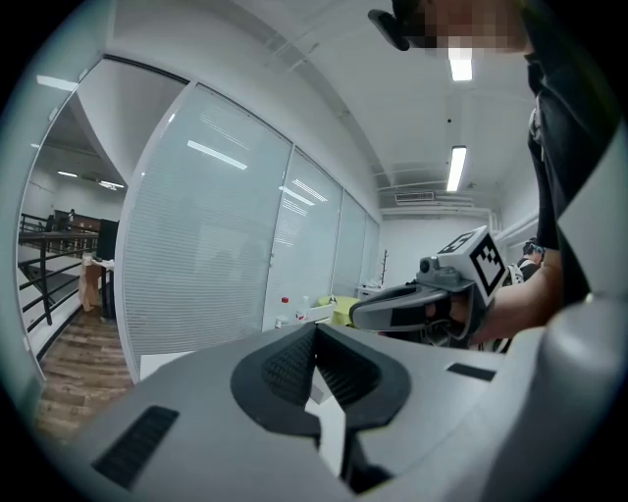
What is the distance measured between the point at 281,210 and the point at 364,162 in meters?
2.554

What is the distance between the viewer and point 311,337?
97mm

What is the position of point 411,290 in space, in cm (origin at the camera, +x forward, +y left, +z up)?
(17.4, -13.1, -5.3)

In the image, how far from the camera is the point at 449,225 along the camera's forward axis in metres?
2.965

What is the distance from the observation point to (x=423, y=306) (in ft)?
0.397

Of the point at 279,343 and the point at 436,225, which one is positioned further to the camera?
the point at 436,225

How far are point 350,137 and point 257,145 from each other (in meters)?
2.090

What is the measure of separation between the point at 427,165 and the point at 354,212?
6.297ft

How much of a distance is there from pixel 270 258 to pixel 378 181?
3541 millimetres

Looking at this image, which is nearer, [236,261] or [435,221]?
[236,261]

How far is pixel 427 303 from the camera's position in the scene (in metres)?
0.121

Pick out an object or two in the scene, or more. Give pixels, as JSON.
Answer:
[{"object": "glass wall", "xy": [216, 245]}]

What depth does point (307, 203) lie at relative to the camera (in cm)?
165.4

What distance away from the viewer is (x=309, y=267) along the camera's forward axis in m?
1.746

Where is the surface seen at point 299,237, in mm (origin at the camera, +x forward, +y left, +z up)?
(1591, 151, 146)

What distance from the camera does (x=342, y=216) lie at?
226.4 centimetres

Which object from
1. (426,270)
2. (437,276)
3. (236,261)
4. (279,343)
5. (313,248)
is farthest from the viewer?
(313,248)

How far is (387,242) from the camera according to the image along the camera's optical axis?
3.750m
